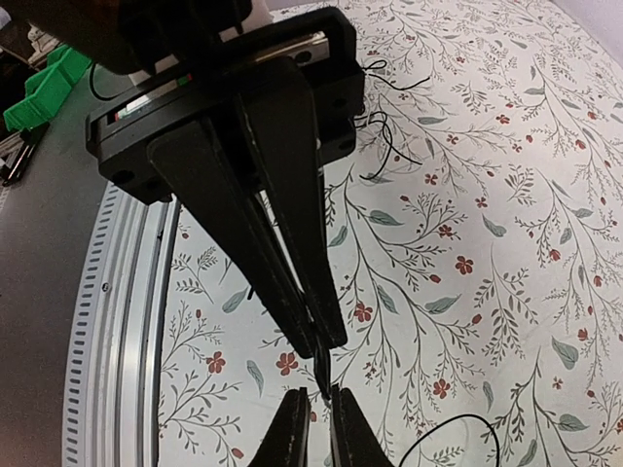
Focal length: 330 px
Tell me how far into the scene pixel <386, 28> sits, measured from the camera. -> Approx. 45.8 centimetres
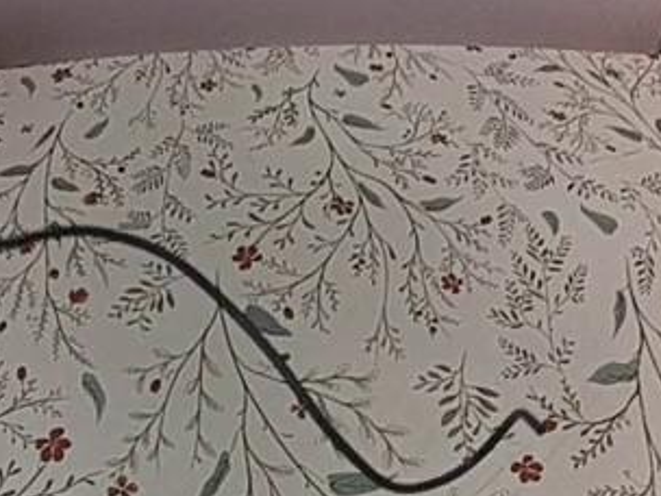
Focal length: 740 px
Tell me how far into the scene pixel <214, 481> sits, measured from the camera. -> Approx. 35.2 centimetres
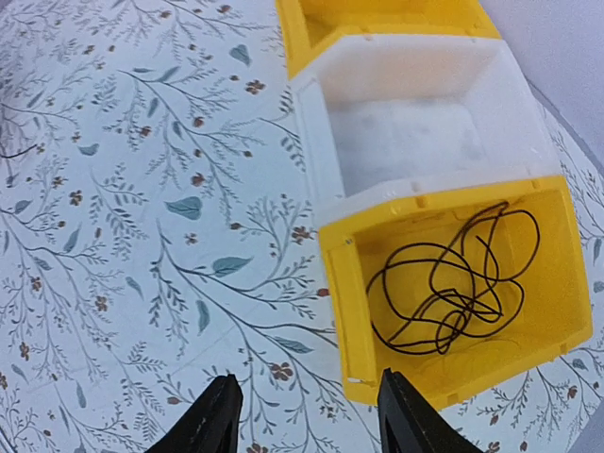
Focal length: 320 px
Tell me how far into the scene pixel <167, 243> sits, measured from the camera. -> Approx. 24.5 centimetres
